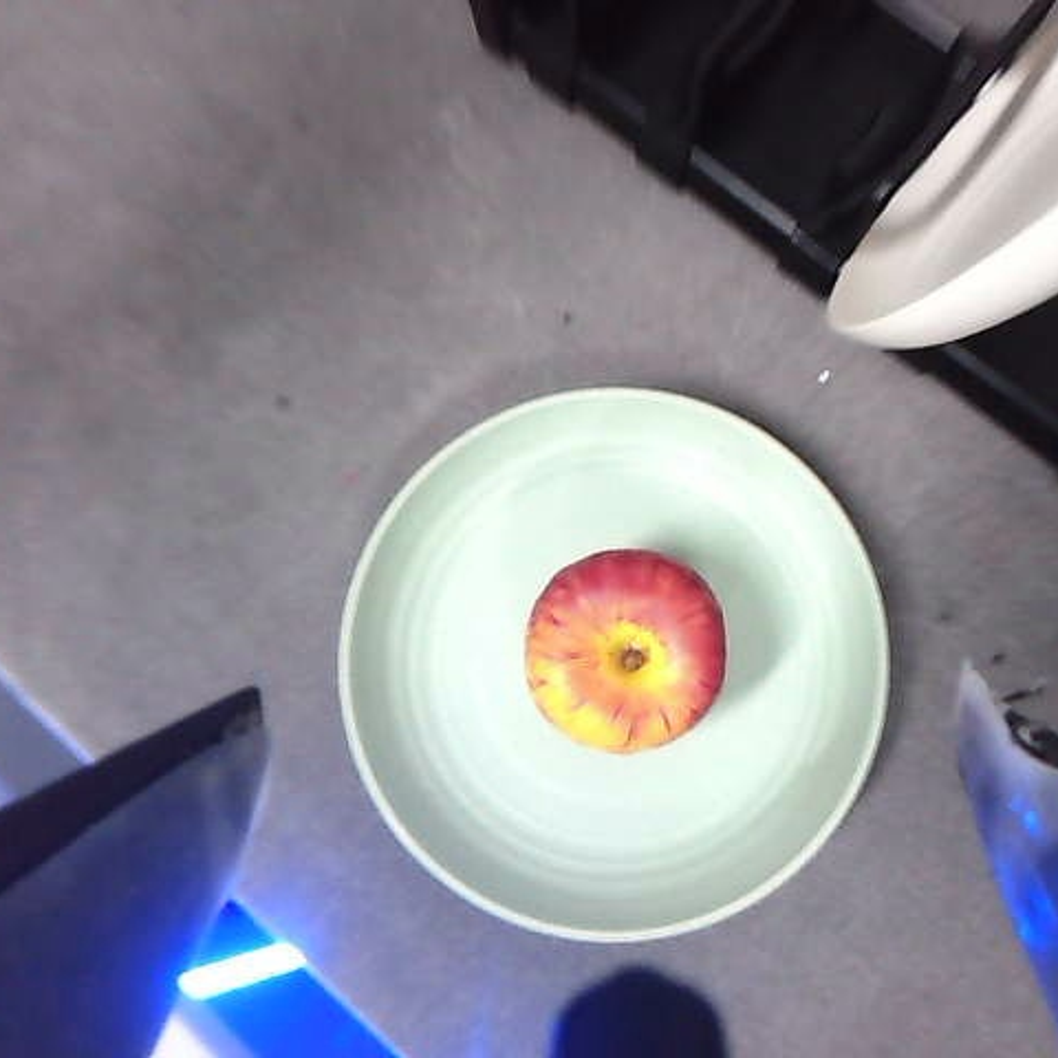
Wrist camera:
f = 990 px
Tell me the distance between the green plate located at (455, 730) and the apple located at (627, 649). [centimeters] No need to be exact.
Around 9 cm.
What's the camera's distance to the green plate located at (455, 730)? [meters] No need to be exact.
The camera is 0.38 m from the green plate located at (455, 730).
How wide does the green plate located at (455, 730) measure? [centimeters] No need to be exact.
20 cm
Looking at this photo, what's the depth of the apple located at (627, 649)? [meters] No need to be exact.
I'd estimate 0.33 m.
